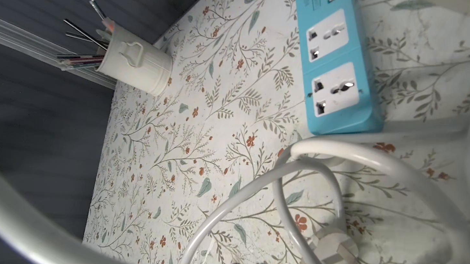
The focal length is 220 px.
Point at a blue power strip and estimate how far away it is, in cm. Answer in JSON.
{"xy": [343, 109], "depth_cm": 16.1}
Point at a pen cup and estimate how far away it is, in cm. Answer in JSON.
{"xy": [135, 62], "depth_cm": 40.4}
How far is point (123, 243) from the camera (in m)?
0.44
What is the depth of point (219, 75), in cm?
33.3
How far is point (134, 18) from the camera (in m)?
0.55
